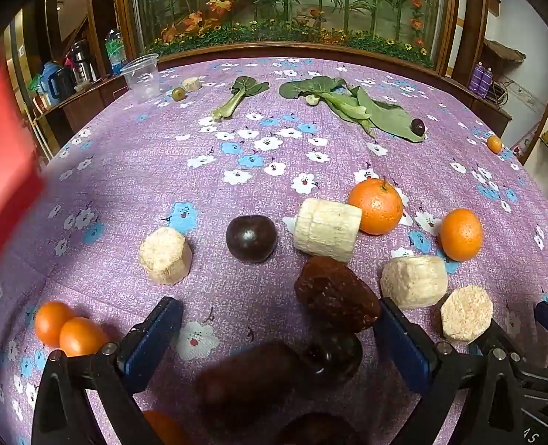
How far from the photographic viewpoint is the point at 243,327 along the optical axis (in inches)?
4.10

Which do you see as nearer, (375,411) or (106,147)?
(375,411)

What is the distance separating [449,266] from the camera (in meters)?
0.12

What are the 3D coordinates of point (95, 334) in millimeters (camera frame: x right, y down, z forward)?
(-105, 64, 90)

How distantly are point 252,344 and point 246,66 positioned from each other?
52.1 centimetres

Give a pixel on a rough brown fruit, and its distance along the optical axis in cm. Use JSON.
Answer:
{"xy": [337, 295], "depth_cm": 9.0}

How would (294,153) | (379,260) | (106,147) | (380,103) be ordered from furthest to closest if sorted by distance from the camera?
(380,103) → (106,147) → (294,153) → (379,260)

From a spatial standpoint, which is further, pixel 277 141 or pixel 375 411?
pixel 277 141

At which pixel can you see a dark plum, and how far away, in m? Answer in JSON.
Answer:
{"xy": [332, 357], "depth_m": 0.077}

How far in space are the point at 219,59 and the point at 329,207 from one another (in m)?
0.57

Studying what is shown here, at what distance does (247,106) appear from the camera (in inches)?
10.29

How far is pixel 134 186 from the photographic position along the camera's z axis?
17.3 cm

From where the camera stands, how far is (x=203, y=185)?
169 millimetres

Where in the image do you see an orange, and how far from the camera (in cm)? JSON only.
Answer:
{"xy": [376, 206], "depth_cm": 12.2}

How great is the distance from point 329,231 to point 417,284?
0.170ft

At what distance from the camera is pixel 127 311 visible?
10.6 centimetres

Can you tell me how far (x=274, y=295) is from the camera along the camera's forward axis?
0.12m

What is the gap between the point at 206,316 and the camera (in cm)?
10.8

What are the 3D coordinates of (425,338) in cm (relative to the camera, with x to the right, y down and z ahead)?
(5.9, 4.4, 6.5)

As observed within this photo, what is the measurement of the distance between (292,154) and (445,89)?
142.8 centimetres
